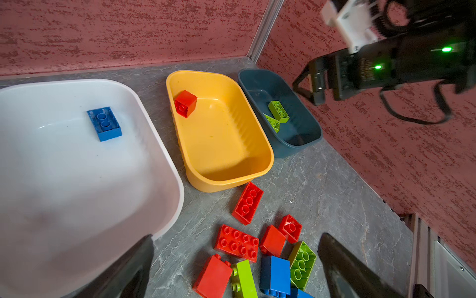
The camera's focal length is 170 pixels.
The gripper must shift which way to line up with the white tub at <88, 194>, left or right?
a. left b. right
a
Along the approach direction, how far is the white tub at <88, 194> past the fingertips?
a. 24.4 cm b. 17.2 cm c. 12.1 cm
c
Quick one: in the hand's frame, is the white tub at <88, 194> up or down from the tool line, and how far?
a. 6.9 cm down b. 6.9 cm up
a
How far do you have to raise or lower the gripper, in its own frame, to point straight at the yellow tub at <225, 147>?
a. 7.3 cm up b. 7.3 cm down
b
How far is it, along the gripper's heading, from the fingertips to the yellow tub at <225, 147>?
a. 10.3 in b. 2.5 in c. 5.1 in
a
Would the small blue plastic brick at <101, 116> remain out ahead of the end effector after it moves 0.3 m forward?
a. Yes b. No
b
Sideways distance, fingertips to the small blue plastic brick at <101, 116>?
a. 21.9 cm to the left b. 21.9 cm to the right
a
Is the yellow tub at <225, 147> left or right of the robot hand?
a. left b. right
a
